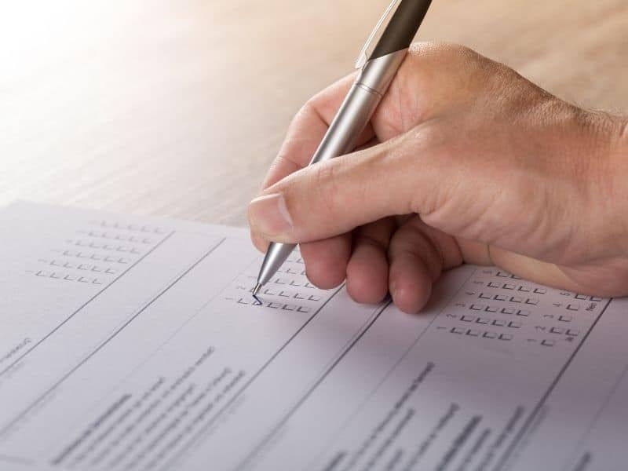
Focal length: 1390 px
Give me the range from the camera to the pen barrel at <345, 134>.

48.2 centimetres

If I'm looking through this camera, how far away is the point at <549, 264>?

46.0 centimetres

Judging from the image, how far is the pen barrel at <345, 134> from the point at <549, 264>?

8.4 centimetres

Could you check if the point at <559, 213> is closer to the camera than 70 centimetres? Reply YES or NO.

YES

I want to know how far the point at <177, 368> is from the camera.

43.3 centimetres

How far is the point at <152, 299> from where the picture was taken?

47.4 centimetres

